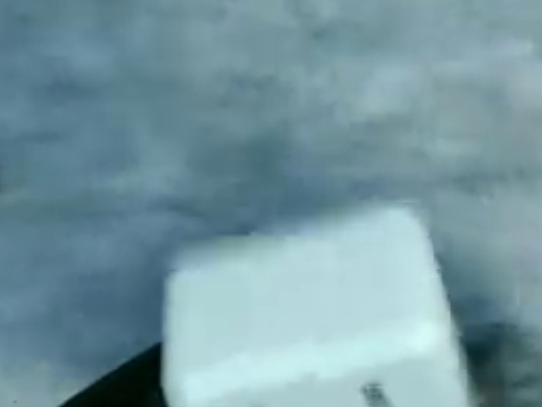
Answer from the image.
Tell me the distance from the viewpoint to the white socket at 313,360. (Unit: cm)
10.1
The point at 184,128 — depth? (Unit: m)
0.110
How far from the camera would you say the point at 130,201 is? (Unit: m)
0.115
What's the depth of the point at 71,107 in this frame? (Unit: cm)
10.9
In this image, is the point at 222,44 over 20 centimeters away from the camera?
no
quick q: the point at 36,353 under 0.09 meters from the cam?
no
